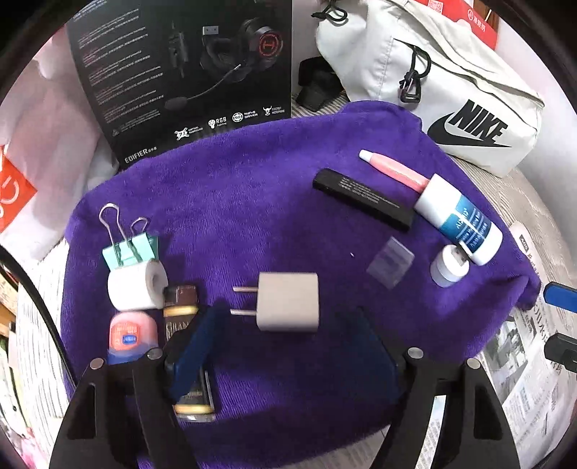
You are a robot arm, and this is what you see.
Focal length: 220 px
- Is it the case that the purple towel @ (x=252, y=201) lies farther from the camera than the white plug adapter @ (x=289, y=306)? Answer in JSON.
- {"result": true}
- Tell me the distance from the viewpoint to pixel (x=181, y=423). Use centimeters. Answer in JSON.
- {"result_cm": 8.5}
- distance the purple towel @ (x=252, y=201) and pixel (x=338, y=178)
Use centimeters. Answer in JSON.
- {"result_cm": 6.7}
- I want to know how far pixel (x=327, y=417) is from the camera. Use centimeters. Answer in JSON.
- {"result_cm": 9.0}
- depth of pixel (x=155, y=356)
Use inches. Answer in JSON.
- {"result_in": 2.6}
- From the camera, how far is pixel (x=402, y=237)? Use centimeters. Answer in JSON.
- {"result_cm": 14.4}
